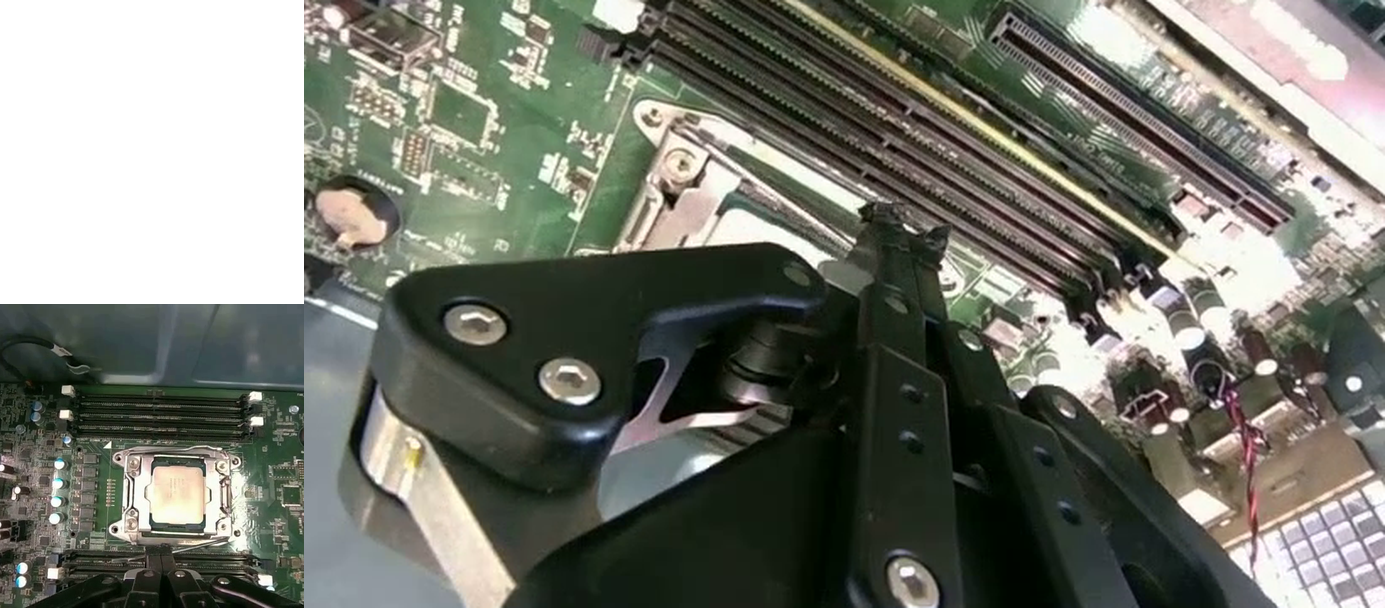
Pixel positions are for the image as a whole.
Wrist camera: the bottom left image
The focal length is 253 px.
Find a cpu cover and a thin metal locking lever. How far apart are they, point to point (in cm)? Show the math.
Cpu cover: pixel (134, 493), depth ≈ 19.2 cm
Thin metal locking lever: pixel (201, 546), depth ≈ 18.9 cm
Difference in the image plane ≈ 6.4 cm
Depth difference = 19.2 − 18.9 = 0.3 cm
Distance = √(difference in the image plane² + depth difference²) = √(6.4² + 0.3²) = 6.4 cm
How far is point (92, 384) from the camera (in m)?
0.215
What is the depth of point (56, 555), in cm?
17.1
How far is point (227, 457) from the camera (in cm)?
19.9
